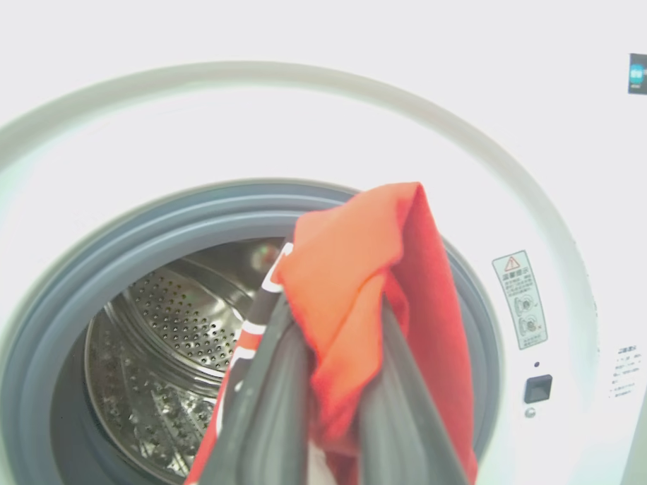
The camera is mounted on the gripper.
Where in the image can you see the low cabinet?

No low cabinet in view, so I can't say.

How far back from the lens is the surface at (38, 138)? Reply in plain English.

The depth is 0.175 metres.

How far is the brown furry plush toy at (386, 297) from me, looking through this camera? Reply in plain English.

No brown furry plush toy in view, so I can't say.

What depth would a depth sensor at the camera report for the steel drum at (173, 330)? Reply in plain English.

The camera is 0.633 metres from the steel drum at (173, 330).

